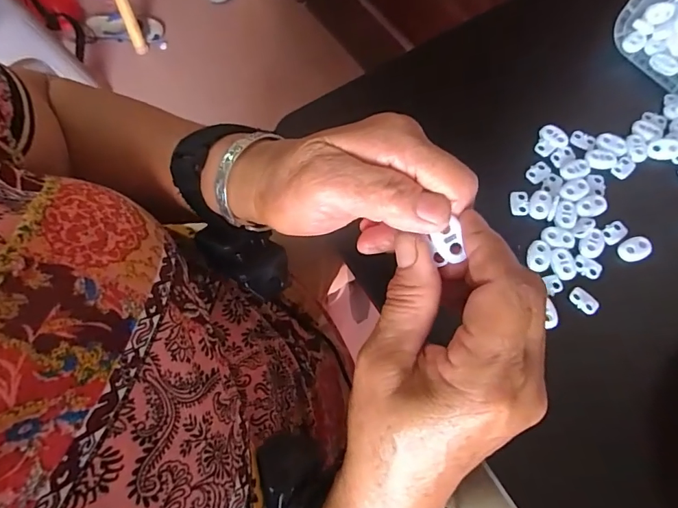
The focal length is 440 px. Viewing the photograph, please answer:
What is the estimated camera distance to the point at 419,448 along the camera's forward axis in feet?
0.55

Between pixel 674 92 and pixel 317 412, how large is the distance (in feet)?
1.24

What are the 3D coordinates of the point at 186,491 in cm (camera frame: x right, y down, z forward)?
(-6.4, 10.0, 18.9)

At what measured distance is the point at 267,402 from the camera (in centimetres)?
27.5

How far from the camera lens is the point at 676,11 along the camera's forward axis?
34.0 centimetres

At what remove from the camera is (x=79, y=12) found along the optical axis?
1440 mm

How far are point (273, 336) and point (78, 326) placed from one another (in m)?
0.14

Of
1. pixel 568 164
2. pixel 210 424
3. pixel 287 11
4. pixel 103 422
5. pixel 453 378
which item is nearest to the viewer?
pixel 453 378

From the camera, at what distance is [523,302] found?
0.16 meters

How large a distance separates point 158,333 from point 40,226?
6.8cm

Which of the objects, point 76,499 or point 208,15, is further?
point 208,15

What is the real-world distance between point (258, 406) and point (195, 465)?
0.07m

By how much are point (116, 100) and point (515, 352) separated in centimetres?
29.1

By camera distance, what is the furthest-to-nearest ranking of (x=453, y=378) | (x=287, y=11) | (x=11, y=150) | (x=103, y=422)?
(x=287, y=11) > (x=11, y=150) > (x=103, y=422) > (x=453, y=378)

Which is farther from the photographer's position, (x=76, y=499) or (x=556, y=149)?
(x=556, y=149)

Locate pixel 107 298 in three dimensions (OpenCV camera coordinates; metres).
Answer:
(-0.102, 0.020, 0.202)

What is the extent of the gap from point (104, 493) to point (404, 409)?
117 mm

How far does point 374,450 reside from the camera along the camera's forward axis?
17.9 cm

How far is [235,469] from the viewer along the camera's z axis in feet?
0.69

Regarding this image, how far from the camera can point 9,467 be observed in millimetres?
151

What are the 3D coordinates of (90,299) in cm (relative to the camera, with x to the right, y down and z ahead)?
(-10.7, 2.0, 19.7)

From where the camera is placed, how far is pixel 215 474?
7.91 inches

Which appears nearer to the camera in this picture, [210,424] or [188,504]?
[188,504]
